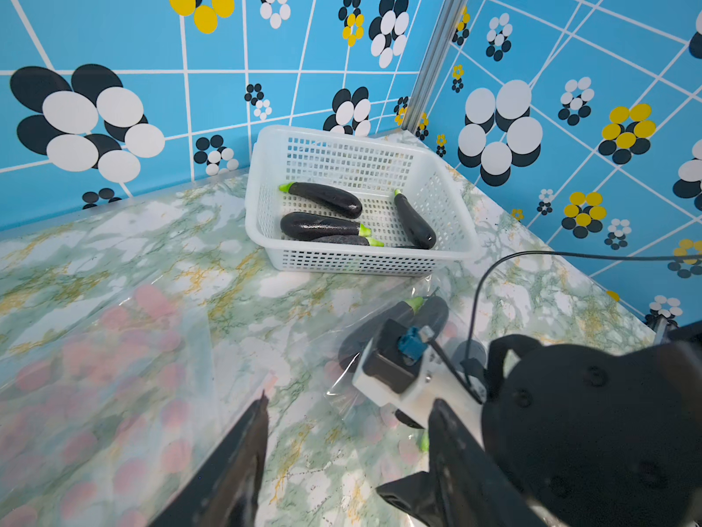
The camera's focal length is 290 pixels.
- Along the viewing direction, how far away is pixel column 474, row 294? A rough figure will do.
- About 55 centimeters from the camera.
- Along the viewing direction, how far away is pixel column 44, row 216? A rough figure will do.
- About 44 centimeters from the camera.
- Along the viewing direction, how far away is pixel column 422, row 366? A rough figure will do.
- About 19 centimeters from the camera.
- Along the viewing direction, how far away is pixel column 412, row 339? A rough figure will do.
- About 20 centimeters from the camera.
